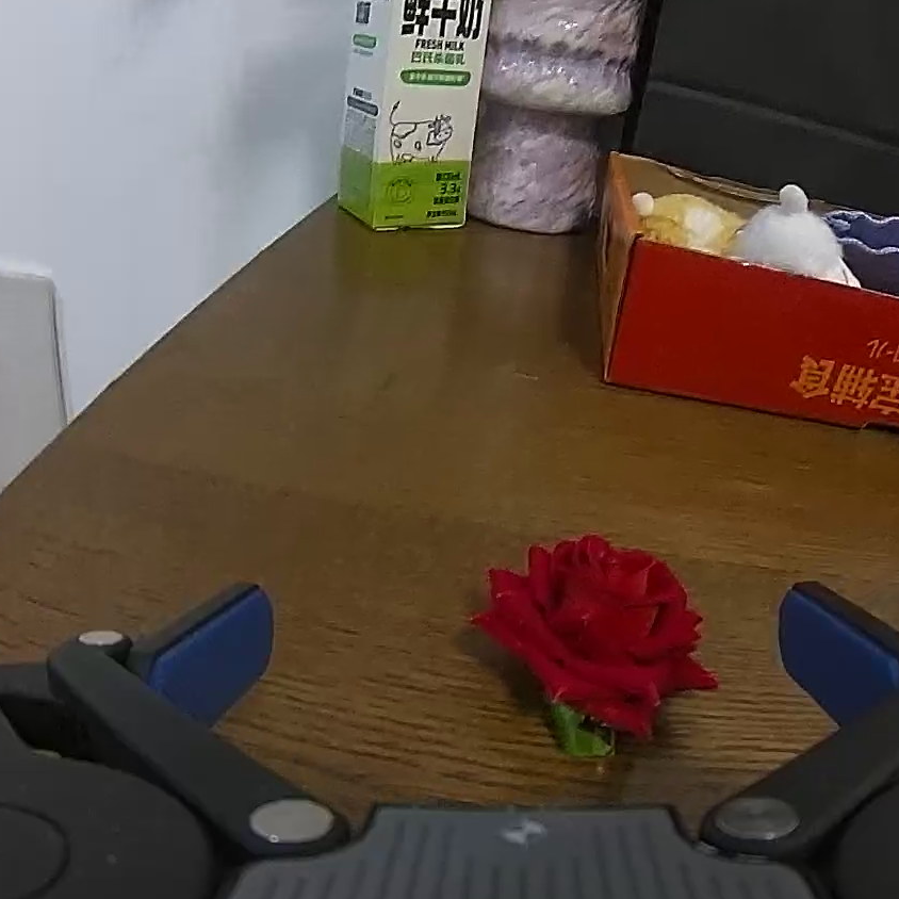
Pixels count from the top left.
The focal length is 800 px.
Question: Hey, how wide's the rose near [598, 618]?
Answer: 5.1 centimeters

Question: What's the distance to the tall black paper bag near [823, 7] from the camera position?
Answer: 49.1 centimeters

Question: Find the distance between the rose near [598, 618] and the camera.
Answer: 18.3 centimeters

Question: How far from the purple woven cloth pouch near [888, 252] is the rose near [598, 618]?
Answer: 27.9 centimeters

